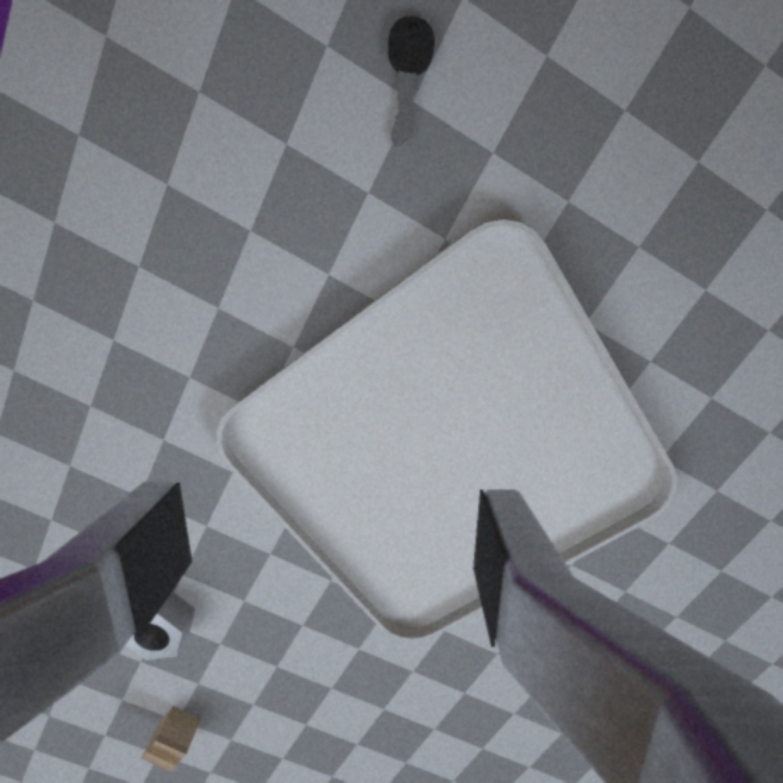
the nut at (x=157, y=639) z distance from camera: 250 millimetres.
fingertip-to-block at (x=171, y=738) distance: 283 millimetres.
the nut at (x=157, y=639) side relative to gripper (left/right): Left.
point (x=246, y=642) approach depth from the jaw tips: 118 millimetres.
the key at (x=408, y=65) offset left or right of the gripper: Right 19 millimetres.
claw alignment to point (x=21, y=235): Left 155 millimetres and up 68 millimetres.
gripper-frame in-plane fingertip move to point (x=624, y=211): Right 114 millimetres and up 78 millimetres.
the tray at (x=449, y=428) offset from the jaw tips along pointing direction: 116 millimetres.
